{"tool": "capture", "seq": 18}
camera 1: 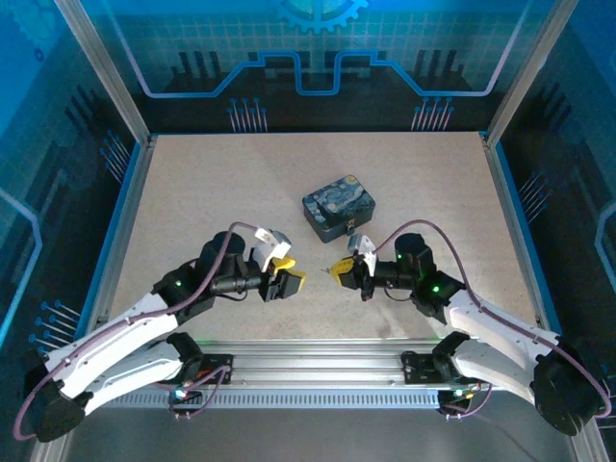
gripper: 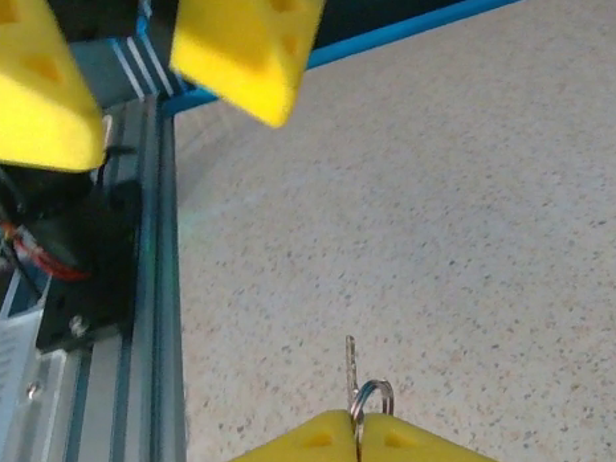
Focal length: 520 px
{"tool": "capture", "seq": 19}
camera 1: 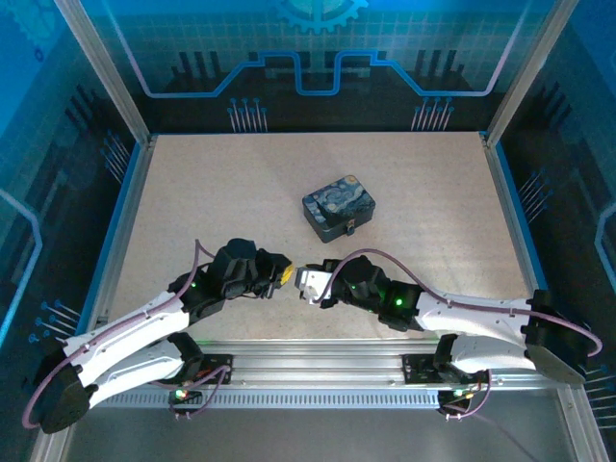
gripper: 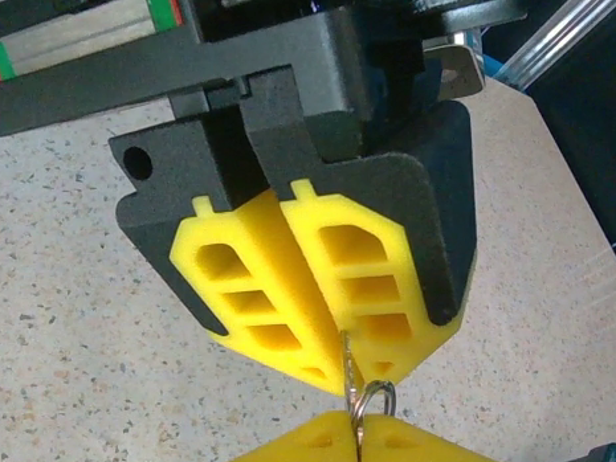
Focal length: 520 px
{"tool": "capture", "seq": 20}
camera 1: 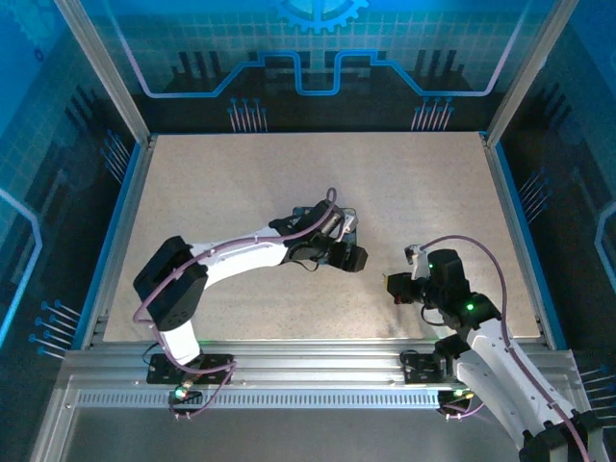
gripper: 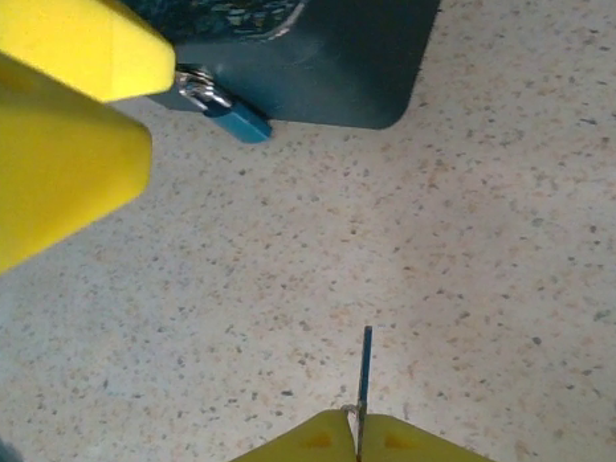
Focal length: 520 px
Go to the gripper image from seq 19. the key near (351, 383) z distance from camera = 3.9 inches
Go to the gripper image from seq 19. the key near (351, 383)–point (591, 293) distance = 21.0 inches
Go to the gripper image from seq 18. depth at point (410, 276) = 13.7 inches
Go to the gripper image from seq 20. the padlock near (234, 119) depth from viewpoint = 9.4 inches
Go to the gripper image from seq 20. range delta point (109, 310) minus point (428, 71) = 3.5 inches
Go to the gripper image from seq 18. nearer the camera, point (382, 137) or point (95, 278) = Point (95, 278)
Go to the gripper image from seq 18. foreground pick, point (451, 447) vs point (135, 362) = Point (451, 447)
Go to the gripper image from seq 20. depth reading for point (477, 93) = 7.7 inches
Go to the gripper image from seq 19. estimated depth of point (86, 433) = 9.0 inches
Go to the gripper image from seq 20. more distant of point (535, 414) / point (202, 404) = Point (202, 404)
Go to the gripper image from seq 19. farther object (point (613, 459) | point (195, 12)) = Point (613, 459)
